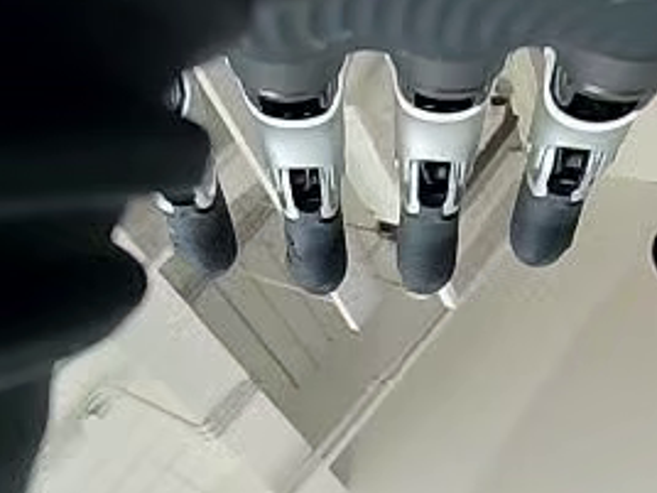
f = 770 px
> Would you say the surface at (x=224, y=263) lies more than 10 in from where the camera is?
Nope
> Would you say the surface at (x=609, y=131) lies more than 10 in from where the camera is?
Nope
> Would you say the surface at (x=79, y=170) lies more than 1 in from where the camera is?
Yep
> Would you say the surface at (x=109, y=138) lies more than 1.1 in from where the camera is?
Yep
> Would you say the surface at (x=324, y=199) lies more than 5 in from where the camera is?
Yep
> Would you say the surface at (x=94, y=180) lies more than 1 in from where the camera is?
Yep
